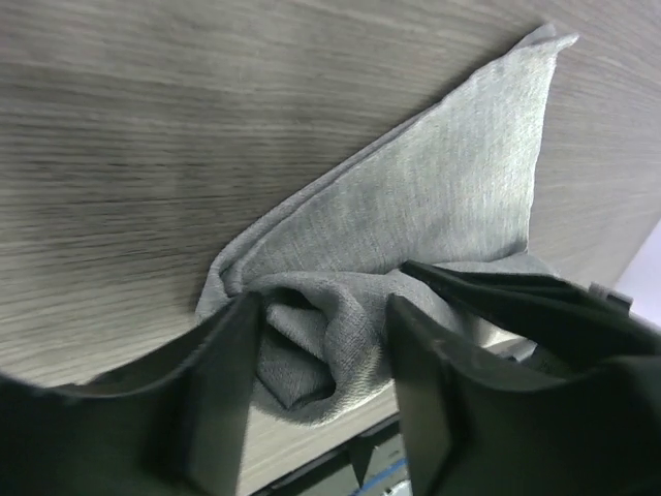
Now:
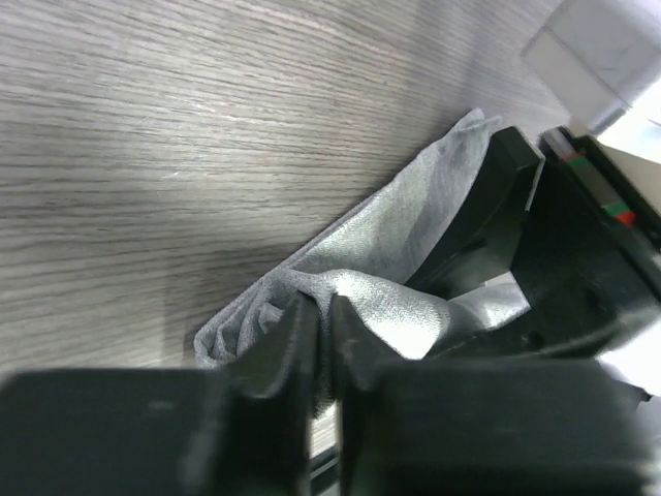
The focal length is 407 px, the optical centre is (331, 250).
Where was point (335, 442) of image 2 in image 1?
[320, 453]
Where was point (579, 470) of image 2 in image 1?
on the gripper
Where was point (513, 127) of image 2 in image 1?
moved
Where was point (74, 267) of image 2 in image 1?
[72, 365]
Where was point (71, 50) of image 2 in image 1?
[60, 203]
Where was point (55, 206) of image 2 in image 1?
[51, 324]
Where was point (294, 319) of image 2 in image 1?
on the gripper
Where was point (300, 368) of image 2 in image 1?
on the gripper
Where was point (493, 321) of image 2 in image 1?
hidden
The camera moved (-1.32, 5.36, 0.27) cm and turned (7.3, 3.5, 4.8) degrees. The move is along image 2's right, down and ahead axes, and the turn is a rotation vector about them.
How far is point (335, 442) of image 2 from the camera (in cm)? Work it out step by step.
Match in image 1: (320, 453)
Lens distortion: small
With the camera's turn undone = (320, 453) rotated by (-7.3, -3.5, -4.8) degrees = (314, 524)
Disparity in y = 524 - 442 = 82 px
Pixels from centre = 524 - 250 = 274 px
Depth = (focal length * move down - pixels from centre * move ahead) / disparity = (407 * 5.36 - 274 * 0.27) / 82 = (2181.52 - 73.98) / 82 = 2107.54 / 82 = 25.7 cm
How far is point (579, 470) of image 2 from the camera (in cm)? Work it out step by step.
Match in image 1: it moves with the camera, so can't triangulate
Depth by eye ~ 2.9 cm
